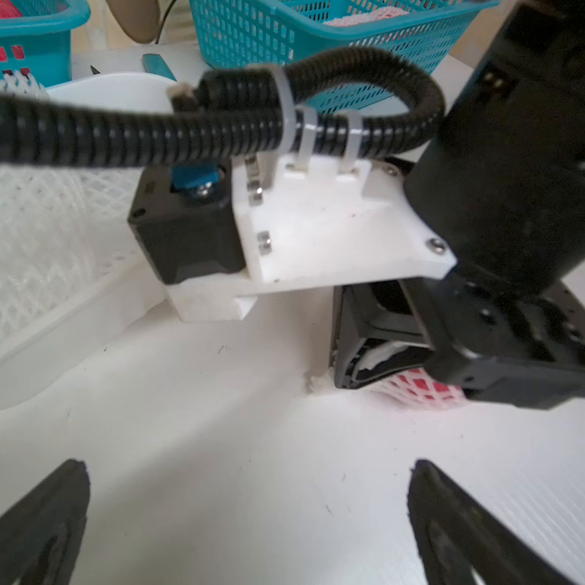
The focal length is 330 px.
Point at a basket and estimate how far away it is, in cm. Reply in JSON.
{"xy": [248, 31], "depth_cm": 32.8}
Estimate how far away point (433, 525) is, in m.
0.082
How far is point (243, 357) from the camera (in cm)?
20.8
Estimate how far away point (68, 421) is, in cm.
17.5
